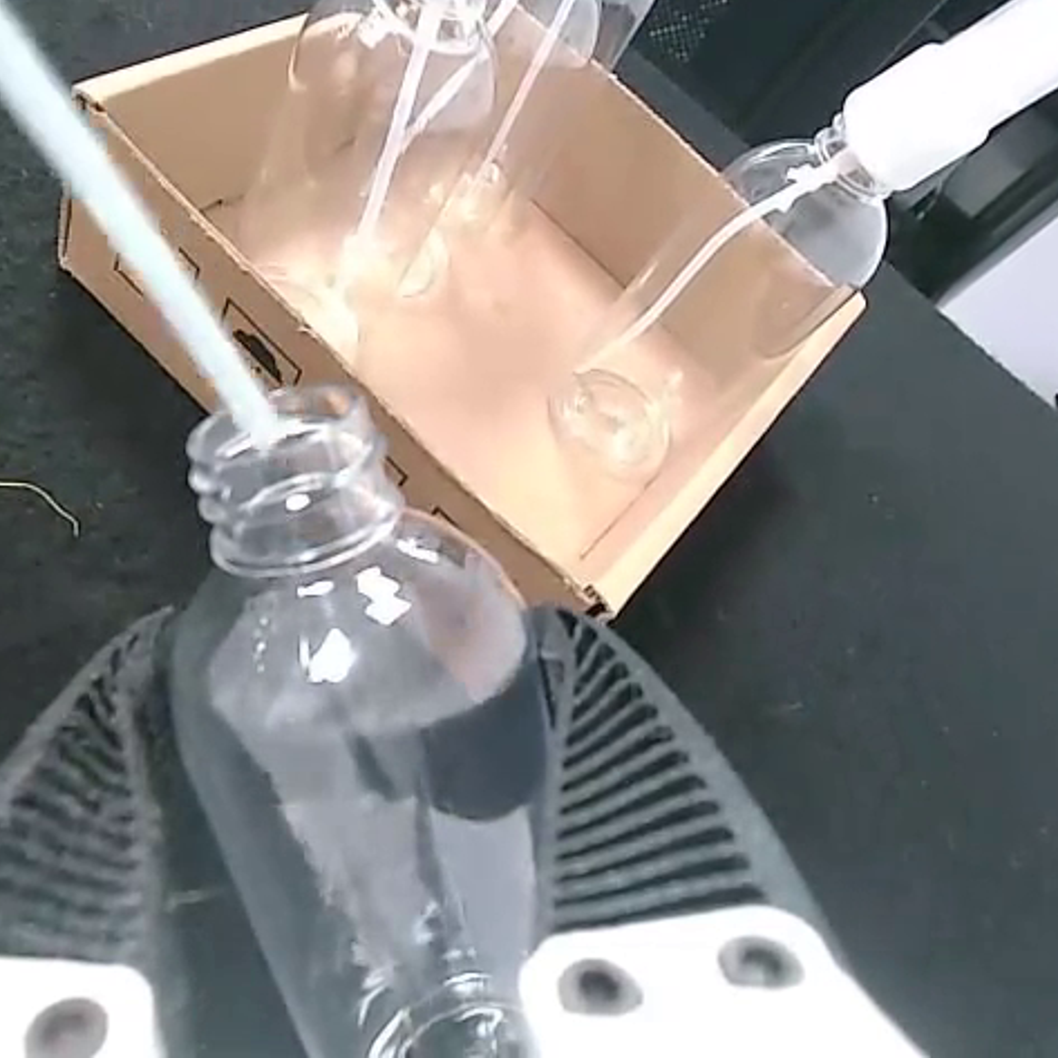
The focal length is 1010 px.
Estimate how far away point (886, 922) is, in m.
0.24
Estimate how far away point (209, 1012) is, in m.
0.18
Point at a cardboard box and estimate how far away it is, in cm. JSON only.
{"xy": [457, 374], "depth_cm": 28.0}
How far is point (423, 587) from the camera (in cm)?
12.3
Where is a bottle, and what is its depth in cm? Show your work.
Location: (819, 191)
Endpoints: (766, 146), (876, 270)
Span in pixels = √((876 − 766)² + (270 − 146)²) = 166 px
Real span ≈ 3.7 cm
Depth = focal length × real span / span in pixels = 1010 × 3.7 / 166 = 22.5 cm
